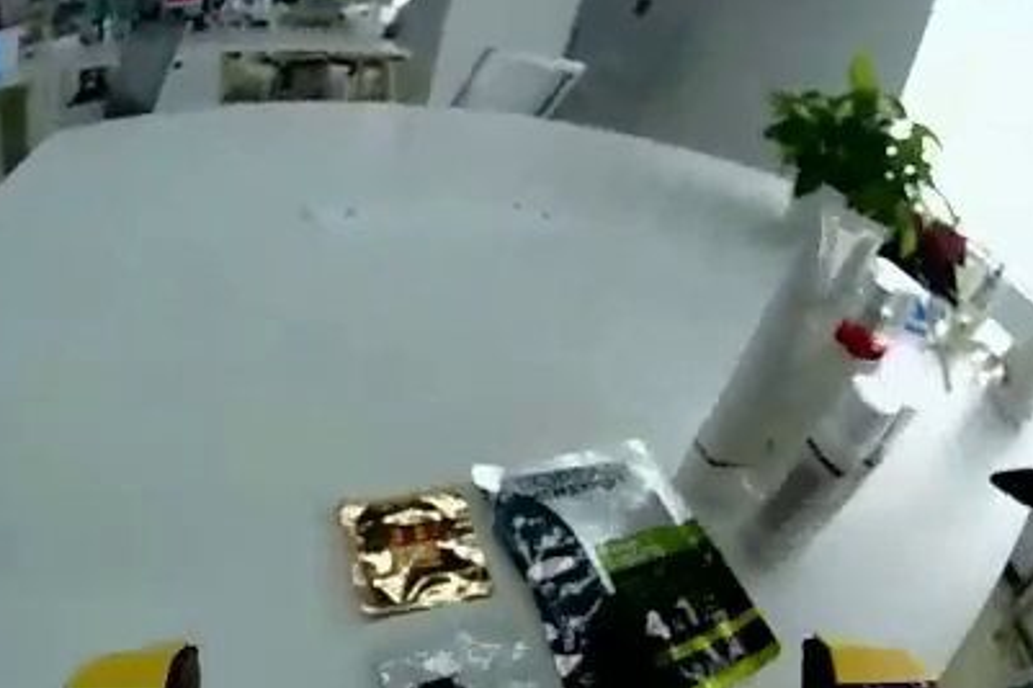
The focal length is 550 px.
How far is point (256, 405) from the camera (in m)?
0.297
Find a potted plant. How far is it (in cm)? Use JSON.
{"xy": [864, 145], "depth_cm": 68.3}
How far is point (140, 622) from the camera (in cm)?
18.9
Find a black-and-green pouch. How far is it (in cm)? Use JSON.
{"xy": [637, 596], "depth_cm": 25.0}
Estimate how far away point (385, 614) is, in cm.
22.3
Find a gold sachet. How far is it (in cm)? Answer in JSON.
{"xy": [410, 550], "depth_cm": 24.9}
